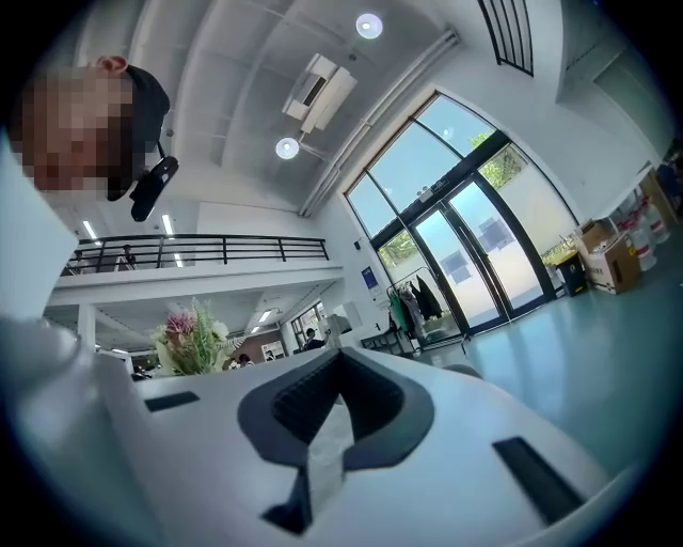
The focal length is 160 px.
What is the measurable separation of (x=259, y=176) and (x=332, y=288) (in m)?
4.330

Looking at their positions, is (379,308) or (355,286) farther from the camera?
(355,286)

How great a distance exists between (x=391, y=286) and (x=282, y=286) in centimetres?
243.3

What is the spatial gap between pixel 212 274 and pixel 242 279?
0.572m

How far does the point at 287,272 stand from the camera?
3.545 meters

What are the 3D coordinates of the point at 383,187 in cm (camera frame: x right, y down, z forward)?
(109.7, -210.2, 381.0)

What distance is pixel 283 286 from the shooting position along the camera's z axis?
3.506m

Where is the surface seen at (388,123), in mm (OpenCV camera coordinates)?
(1174, -3563, 3054)

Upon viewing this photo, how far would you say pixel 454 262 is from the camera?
2.733 meters

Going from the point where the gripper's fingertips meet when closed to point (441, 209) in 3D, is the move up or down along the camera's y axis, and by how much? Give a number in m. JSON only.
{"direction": "up", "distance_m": 1.246}

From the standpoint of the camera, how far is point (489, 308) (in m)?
2.254

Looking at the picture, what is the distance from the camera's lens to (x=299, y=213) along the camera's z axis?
5213 millimetres

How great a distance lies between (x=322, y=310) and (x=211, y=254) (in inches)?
161.61

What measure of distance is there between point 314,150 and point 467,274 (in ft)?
15.457

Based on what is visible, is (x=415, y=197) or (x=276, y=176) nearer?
(x=415, y=197)

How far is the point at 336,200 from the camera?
15.121 ft

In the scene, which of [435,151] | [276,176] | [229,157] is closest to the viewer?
[435,151]

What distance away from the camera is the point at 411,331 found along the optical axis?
2.882 meters

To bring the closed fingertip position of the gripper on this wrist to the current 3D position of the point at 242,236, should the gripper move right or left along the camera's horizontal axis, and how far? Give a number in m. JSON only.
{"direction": "left", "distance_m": 2.332}

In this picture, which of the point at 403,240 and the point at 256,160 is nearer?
the point at 403,240

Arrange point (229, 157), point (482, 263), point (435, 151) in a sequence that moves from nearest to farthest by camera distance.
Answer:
point (482, 263) → point (435, 151) → point (229, 157)

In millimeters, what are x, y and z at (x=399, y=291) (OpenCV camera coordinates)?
(1182, 436, 3121)

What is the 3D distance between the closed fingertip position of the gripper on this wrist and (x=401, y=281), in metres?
3.374

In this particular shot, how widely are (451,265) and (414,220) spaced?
122.8 cm

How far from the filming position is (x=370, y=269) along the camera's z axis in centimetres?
379.9

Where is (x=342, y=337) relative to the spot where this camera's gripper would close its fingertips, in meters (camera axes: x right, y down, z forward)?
(0.037, 1.703, 3.900)

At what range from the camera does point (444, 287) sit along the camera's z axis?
2.853 metres
